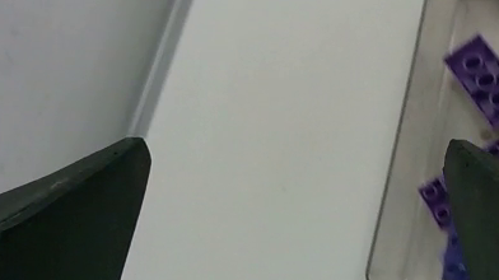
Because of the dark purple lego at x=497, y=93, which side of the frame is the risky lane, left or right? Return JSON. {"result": "right"}
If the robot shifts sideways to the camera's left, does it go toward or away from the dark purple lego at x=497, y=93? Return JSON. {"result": "away from"}
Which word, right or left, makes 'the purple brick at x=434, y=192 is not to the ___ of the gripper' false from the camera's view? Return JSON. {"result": "right"}
